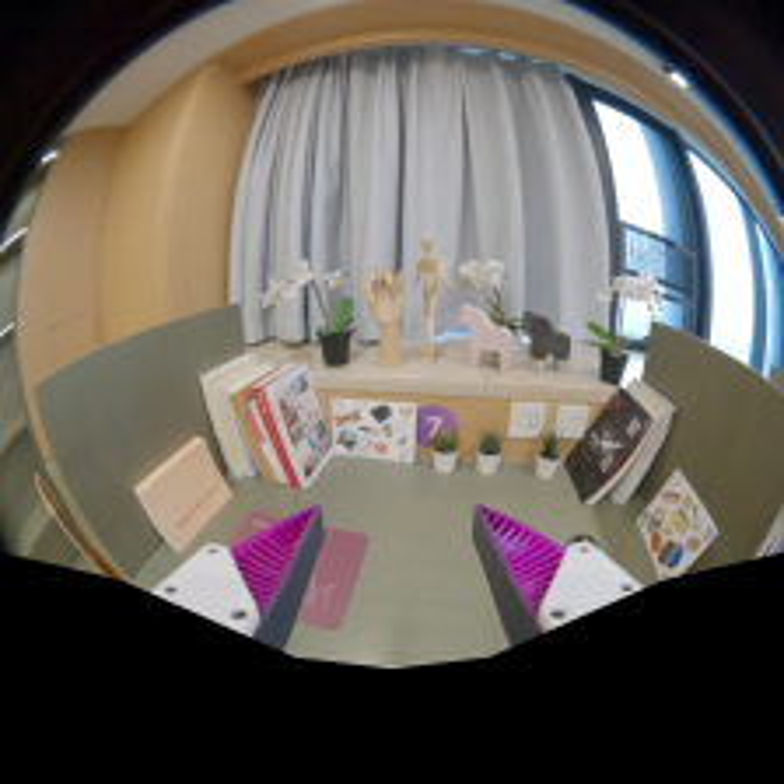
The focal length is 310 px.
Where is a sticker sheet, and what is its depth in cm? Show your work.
Location: (362, 428)
Endpoints: (334, 430), (414, 430)
Size in pixels = 414 - 334 = 80 px
Real size ≈ 20.6 cm
Distance from the camera = focal length * real size / size in pixels = 310 * 20.6 / 80 = 79.8 cm
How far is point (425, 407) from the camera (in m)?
0.717
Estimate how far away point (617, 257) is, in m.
0.921
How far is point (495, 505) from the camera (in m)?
0.585
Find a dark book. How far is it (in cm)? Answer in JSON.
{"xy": [607, 446], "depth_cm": 55.3}
